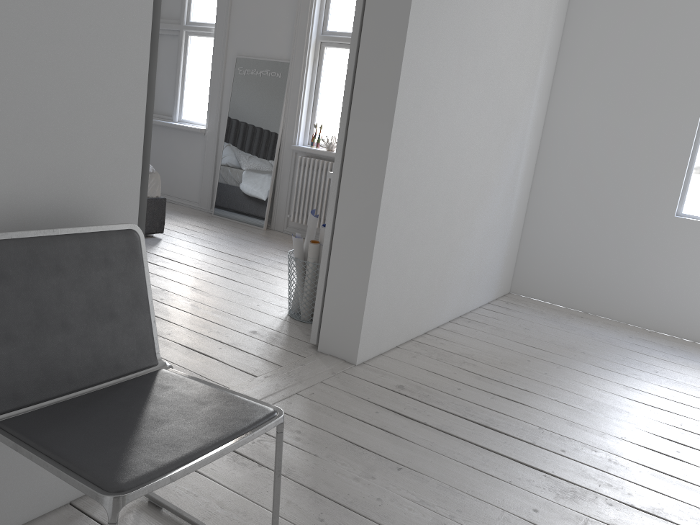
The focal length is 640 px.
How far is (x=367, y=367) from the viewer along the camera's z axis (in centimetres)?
301

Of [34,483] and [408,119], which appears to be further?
[408,119]

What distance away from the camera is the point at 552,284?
4.76 meters

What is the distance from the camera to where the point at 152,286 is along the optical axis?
148 inches

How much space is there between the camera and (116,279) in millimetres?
1525

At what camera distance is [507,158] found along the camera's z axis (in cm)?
415

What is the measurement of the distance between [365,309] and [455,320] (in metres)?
1.18

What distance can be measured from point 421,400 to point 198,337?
3.67 feet

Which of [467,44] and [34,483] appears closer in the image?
[34,483]

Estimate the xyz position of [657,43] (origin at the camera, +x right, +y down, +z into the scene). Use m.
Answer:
(2.04, -1.45, 4.21)

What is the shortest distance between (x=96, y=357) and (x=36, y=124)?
540 mm

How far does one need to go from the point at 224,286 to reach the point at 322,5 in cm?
297

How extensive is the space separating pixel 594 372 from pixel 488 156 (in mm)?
1391

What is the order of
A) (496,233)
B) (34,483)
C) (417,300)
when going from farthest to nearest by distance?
(496,233) > (417,300) > (34,483)

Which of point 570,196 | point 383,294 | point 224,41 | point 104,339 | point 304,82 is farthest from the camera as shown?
point 224,41

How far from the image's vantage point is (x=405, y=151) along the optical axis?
2.93 m

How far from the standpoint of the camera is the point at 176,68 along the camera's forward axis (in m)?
6.67

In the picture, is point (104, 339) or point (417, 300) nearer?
point (104, 339)

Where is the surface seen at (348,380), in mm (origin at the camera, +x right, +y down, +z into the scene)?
(-6, 524, 2831)

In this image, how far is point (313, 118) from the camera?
5.84 metres

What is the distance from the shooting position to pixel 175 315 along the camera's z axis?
3.34 m

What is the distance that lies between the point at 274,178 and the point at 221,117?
2.92 ft

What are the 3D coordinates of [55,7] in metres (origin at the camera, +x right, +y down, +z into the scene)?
(-0.64, -0.56, 1.40)
